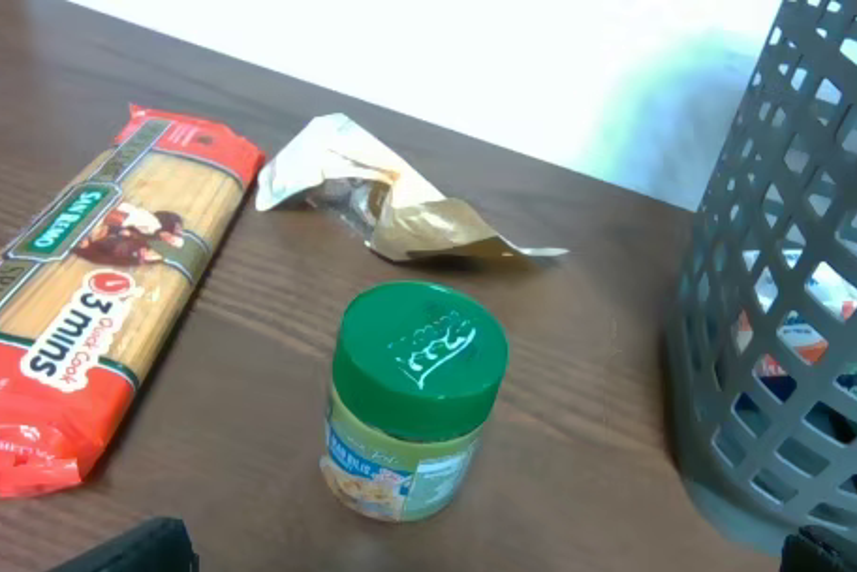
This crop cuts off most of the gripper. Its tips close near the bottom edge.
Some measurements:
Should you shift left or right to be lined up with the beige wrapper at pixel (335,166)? Left
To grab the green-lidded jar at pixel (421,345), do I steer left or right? Left
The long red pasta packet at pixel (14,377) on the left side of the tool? Yep
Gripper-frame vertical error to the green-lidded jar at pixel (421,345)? 30 mm down
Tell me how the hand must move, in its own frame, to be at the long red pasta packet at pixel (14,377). 182 mm left, 43 mm down and 132 mm forward
